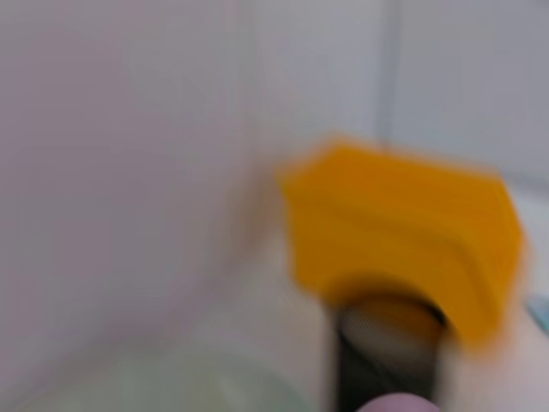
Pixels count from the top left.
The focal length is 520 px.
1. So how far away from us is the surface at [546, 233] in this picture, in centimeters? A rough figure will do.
I'd say 79 cm.
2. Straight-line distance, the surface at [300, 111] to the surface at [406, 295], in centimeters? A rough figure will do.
Somewhere around 28 cm.
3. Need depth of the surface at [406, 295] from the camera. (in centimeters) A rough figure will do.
It's 48 cm away.
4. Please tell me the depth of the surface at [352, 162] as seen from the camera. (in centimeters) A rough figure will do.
It's 69 cm away.
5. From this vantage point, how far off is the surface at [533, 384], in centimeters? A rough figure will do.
50 cm, roughly.
